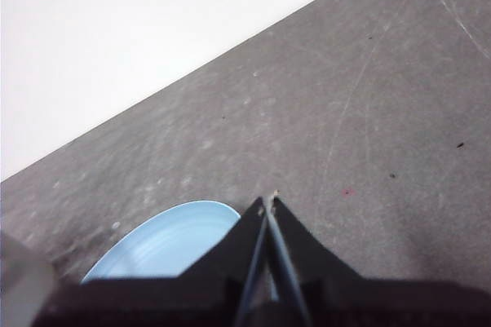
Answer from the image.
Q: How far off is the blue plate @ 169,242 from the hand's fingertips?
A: 0.25m
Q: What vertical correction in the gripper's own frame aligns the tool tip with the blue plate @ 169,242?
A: down 0.15m
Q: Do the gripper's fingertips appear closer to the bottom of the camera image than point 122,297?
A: no
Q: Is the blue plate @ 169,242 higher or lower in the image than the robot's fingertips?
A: lower
